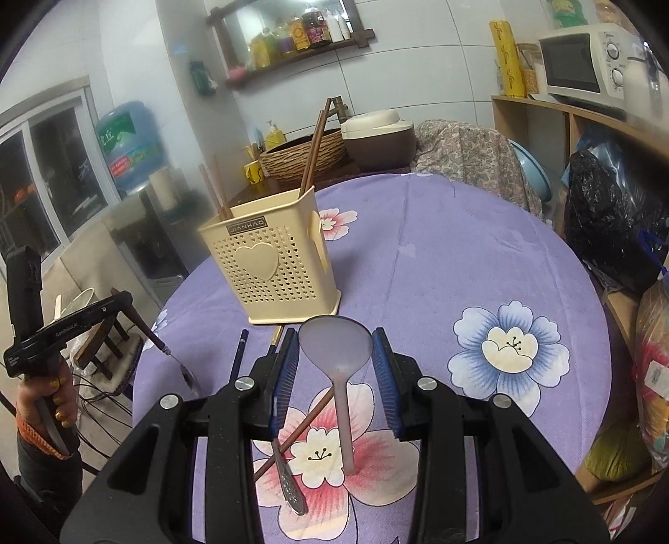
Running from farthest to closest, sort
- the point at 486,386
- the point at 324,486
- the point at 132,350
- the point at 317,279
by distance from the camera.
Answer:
the point at 132,350 → the point at 317,279 → the point at 486,386 → the point at 324,486

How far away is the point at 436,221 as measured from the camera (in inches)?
17.07

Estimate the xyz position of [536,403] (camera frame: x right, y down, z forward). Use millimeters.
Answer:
(186, 123, 159)

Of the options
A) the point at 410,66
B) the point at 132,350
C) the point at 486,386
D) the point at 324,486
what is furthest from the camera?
the point at 410,66

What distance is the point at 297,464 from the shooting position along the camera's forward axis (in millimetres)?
188

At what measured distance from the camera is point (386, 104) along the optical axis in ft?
3.34

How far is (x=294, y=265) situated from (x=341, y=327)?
0.16 meters

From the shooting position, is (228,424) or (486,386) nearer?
(228,424)

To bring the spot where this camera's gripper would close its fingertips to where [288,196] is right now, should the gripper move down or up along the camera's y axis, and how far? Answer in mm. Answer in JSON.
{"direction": "up", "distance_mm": 128}

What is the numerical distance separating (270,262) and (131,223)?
1.00m

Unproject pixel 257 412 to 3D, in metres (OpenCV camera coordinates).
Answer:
(-0.023, 0.042, 0.065)

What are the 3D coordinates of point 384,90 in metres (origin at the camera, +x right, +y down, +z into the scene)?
(0.231, -0.839, 0.972)

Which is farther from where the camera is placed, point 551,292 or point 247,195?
point 247,195

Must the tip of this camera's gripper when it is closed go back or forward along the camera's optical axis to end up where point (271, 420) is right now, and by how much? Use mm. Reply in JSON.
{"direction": "back", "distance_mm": 66}

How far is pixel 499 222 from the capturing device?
37.7 cm

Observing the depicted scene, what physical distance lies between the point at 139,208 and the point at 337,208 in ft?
2.68

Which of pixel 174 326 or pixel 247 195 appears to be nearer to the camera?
pixel 174 326

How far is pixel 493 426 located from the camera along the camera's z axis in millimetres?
52

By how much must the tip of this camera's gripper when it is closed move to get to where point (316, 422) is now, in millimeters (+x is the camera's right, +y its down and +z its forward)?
(-19, 113, 92)

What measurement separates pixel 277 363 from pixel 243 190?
124.2 centimetres

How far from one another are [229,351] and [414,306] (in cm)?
25.6

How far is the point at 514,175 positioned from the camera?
67.2 centimetres

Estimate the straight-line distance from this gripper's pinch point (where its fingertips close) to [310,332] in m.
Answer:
0.01

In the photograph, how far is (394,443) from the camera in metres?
0.18

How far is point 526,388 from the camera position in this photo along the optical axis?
175 mm

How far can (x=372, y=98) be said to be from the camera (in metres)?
1.01

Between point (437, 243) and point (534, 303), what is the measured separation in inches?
7.26
